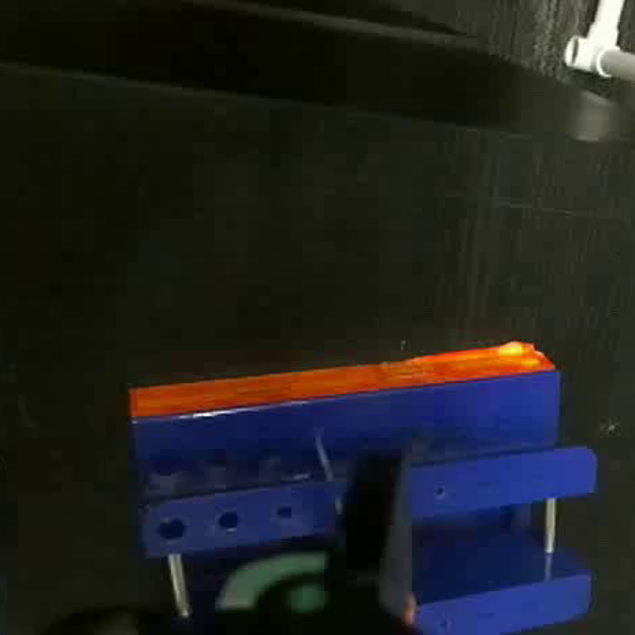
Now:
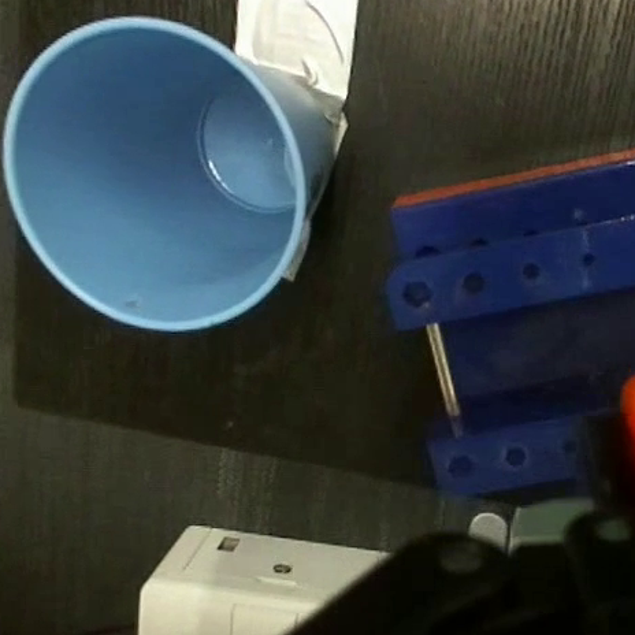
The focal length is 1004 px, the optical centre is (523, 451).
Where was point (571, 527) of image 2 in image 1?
on the gripper
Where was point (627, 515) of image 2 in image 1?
on the gripper
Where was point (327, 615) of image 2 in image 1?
on the gripper
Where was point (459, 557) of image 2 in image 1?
on the gripper
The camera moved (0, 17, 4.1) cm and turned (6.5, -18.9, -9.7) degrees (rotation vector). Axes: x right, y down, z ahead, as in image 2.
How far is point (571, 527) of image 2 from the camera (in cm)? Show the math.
In image 1: it moves with the camera, so can't triangulate
Depth by eye: about 12.9 cm
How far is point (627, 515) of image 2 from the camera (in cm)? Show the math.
In image 1: it moves with the camera, so can't triangulate
Depth by eye: about 13.1 cm
